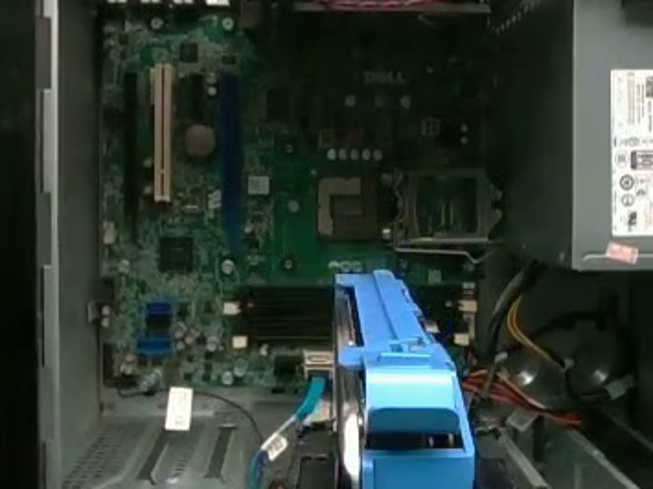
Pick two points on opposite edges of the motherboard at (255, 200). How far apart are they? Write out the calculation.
Physical span ~ 25.0 cm
Opposite edges: (101, 199), (497, 203)
Apparent span = sqrt((497 - 101)**2 + (203 - 199)**2) = 396 px
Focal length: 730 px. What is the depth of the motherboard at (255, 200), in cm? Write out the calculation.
Distance from the camera = focal length * physical span / apparent span = 730 * 25.0 / 396 = 46.1 cm
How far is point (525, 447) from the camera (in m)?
0.420
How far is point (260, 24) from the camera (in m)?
0.453
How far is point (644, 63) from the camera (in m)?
0.338
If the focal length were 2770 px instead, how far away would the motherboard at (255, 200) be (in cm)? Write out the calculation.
Distance from the camera = focal length * physical span / apparent span = 2770 * 25.0 / 396 = 174.9 cm
